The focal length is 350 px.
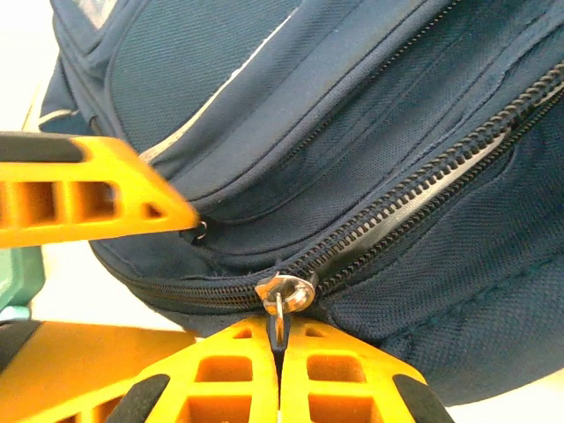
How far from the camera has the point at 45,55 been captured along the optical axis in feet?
1.437

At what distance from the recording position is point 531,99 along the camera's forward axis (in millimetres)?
88

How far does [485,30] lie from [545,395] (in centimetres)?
12.9

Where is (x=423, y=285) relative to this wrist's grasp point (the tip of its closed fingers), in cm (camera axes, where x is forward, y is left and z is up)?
(0.6, -4.1, 1.2)

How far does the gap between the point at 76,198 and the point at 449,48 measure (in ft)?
0.369

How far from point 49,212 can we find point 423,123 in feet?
0.337

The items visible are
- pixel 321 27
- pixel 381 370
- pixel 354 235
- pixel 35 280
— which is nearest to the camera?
pixel 381 370

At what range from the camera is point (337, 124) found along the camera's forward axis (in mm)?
116

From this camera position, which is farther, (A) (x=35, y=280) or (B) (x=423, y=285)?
(A) (x=35, y=280)

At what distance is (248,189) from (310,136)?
0.095ft

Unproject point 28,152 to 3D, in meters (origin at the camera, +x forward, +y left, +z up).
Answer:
(0.077, 0.056, 0.013)

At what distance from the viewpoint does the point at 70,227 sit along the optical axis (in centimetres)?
8.3

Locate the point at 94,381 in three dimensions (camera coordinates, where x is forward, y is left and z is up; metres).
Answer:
(0.097, 0.052, -0.048)

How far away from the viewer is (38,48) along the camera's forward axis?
45.7cm

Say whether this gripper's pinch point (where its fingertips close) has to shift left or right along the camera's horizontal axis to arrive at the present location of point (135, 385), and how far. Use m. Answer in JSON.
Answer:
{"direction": "left", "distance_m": 0.026}

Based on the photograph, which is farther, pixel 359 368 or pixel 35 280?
pixel 35 280

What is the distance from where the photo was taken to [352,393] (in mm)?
59

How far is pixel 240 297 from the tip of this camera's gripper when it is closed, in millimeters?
15

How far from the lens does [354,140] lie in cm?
11.3

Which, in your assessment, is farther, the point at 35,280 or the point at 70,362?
the point at 35,280

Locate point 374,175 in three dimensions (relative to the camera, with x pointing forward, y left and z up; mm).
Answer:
(105, -29, 10)

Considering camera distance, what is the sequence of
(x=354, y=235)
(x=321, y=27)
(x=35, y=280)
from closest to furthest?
(x=354, y=235) → (x=321, y=27) → (x=35, y=280)

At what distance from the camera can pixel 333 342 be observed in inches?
3.00

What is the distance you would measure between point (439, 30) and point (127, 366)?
0.458ft

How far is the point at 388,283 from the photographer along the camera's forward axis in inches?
3.92

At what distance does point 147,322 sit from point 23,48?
0.478 m

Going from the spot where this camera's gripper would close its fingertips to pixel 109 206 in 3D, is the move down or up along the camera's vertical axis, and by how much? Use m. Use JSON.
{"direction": "up", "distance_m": 0.035}
